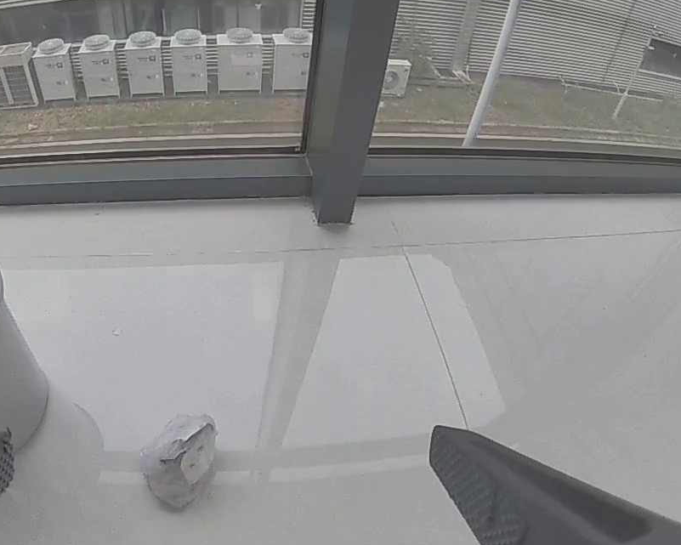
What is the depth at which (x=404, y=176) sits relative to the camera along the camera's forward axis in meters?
0.915

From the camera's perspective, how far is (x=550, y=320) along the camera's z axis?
31.08 inches

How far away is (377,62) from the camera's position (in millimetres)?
605

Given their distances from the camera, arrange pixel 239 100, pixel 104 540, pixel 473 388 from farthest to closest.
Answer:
pixel 239 100 → pixel 473 388 → pixel 104 540

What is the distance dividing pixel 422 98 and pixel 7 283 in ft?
2.876

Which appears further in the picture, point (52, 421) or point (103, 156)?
point (103, 156)

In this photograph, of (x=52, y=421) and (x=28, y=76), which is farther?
(x=28, y=76)

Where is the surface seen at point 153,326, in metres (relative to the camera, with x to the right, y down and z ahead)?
(-0.280, 0.087, 0.632)

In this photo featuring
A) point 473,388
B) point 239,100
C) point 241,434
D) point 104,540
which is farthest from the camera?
point 239,100

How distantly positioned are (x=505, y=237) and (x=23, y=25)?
100.4 centimetres

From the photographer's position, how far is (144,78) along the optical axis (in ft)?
2.320

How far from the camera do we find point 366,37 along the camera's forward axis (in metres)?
0.571

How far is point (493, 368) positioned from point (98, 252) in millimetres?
687

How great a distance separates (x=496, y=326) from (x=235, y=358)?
436mm

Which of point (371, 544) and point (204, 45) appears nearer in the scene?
point (371, 544)

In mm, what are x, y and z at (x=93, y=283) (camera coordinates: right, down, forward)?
(-404, 25, 654)

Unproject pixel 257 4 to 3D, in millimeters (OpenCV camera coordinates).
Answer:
(-122, -449, 656)

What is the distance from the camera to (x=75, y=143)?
0.771 m

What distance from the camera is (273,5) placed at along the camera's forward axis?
0.663 m

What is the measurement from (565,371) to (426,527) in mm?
354

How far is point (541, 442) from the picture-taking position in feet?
2.096

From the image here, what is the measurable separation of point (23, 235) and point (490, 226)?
36.50 inches

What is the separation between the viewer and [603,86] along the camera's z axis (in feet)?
3.171
